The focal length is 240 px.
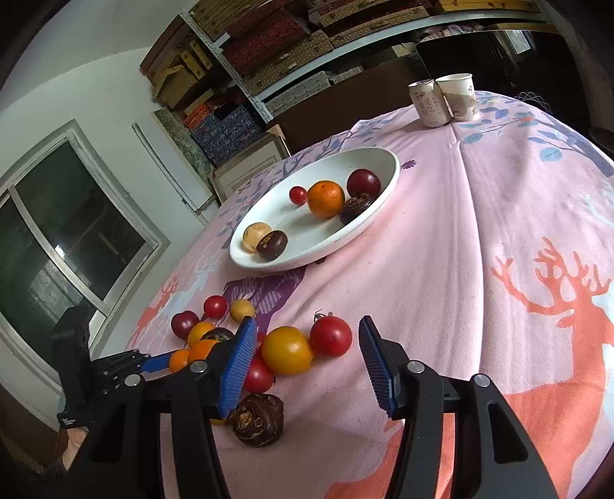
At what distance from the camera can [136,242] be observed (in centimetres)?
119.7

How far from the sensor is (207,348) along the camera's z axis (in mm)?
163

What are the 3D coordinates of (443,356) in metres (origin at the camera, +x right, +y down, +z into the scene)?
(0.079, 0.055, 0.114)

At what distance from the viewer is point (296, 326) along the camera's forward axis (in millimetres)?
201

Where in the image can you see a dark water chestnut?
[257, 419]

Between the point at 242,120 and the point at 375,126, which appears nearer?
the point at 375,126

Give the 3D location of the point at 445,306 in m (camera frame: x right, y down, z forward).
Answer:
(0.090, 0.029, 0.135)

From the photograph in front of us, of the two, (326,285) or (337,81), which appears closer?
(326,285)

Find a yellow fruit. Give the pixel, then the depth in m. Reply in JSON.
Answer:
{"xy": [288, 350], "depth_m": 0.152}

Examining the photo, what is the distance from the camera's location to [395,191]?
262mm

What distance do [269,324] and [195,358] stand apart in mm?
84

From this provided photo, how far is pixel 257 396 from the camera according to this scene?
0.476 feet

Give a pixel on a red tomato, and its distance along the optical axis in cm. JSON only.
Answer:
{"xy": [330, 335], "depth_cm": 14.9}

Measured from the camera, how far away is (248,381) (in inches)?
5.92

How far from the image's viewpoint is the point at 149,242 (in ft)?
4.095

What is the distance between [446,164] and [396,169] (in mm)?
83

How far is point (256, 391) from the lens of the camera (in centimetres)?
15.3

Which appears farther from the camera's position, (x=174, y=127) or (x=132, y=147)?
(x=174, y=127)

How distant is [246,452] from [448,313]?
6.78 inches

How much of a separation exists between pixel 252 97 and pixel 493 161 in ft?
4.368
